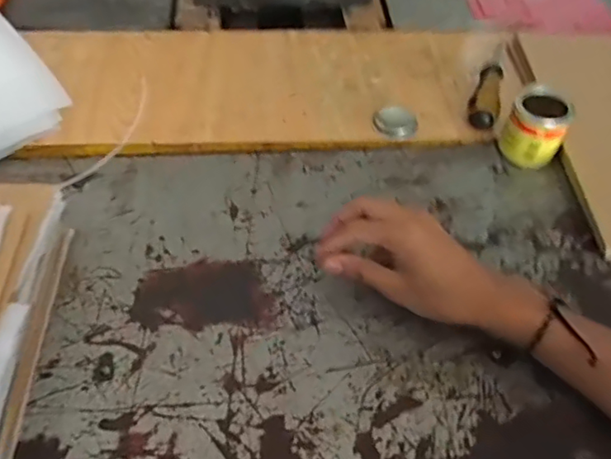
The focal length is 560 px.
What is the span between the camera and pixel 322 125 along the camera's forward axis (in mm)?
602

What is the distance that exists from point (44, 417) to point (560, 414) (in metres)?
0.375

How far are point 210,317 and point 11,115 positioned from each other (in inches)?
12.41

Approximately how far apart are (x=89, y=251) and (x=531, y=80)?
0.515 m

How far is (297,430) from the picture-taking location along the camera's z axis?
1.304ft

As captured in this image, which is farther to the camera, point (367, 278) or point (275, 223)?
point (275, 223)

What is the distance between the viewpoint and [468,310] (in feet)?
1.340

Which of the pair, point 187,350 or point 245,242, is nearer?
point 187,350

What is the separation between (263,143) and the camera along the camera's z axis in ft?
1.927

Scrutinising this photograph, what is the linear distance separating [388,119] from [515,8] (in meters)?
0.352

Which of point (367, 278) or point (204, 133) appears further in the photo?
point (204, 133)

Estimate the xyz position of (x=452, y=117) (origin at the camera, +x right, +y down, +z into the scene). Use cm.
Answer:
(15.7, -12.0, 60.4)

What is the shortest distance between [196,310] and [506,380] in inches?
9.79

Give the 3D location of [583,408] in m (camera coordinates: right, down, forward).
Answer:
(0.210, 0.135, 0.425)

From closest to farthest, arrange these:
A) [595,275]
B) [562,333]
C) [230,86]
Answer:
[562,333]
[595,275]
[230,86]

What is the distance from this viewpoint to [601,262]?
19.75 inches

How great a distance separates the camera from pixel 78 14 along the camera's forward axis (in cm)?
73.1

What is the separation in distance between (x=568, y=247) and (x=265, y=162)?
299 mm

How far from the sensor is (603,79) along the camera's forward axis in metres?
0.890

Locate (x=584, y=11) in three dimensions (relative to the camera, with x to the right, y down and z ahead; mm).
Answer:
(400, -312, 808)

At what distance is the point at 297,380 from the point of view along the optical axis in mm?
422

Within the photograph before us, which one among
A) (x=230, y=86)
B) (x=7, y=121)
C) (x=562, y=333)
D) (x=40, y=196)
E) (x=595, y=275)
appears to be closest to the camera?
(x=562, y=333)

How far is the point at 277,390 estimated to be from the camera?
0.415 metres
